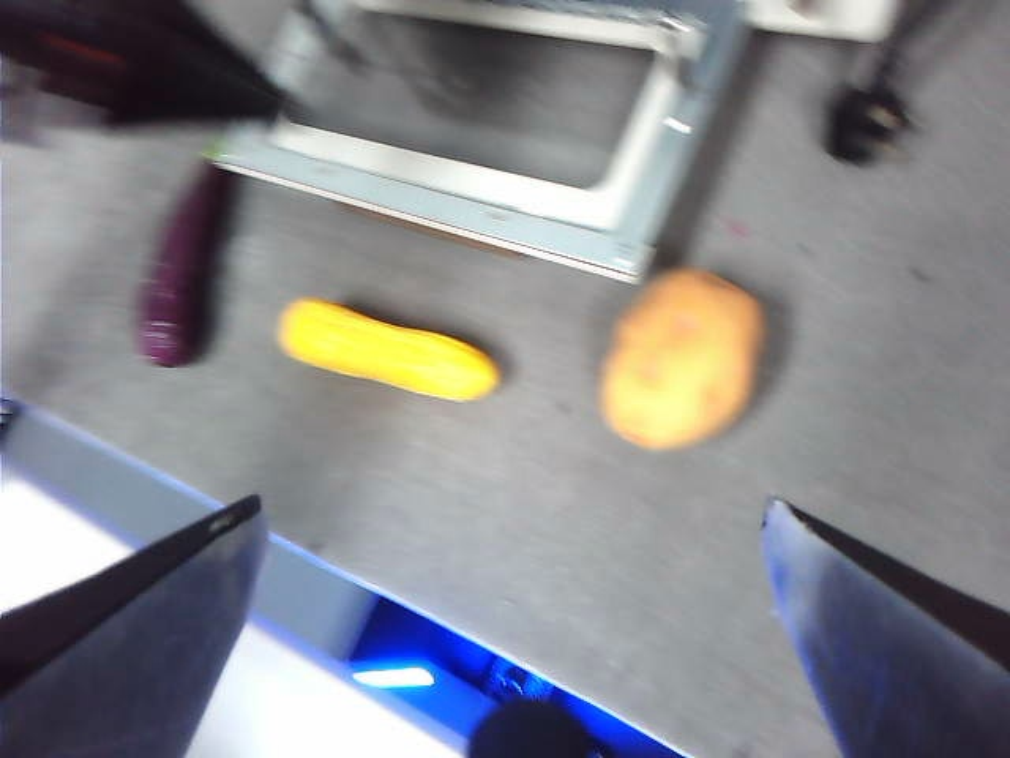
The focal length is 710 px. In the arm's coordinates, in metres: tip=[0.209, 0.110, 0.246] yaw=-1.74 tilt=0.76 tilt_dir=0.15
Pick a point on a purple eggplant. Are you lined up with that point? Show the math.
Purple eggplant: at (177, 288)
Going straight down, the gripper lands at: (650, 587)
Gap right in the image ≈ -0.282 m
Gap up in the image ≈ 0.179 m
Image right, in the arm's axes = (cos(yaw), sin(yaw)) = (cos(-1.74), sin(-1.74)) = (-0.168, -0.986)
Image up, in the arm's axes = (-sin(yaw), cos(yaw)) = (0.986, -0.168)
Move = gap right × image right + gap up × image up = -0.282 × (-0.168, -0.986) + 0.179 × (0.986, -0.168) = (0.224, 0.248) m
Target = tip + move = (0.209, 0.110) + (0.224, 0.248) = (0.433, 0.358) m
Distance to move = √(0.224² + 0.248²) = 0.334 m
Lined up (within 0.02 m)? 0.334 ≥ 0.02, so no
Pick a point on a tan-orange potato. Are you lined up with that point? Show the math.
Tan-orange potato: at (685, 351)
Going straight down, the gripper lands at: (650, 587)
Gap right in the image ≈ 0.026 m
Gap up in the image ≈ 0.095 m
Image right, in the arm's axes = (cos(yaw), sin(yaw)) = (cos(-1.74), sin(-1.74)) = (-0.168, -0.986)
Image up, in the arm's axes = (-sin(yaw), cos(yaw)) = (0.986, -0.168)
Move = gap right × image right + gap up × image up = 0.026 × (-0.168, -0.986) + 0.095 × (0.986, -0.168) = (0.089, -0.042) m
Target = tip + move = (0.209, 0.110) + (0.089, -0.042) = (0.298, 0.068) m
Distance to move = √(0.089² + (-0.042)²) = 0.098 m
Lined up (within 0.02 m)? 0.098 ≥ 0.02, so no
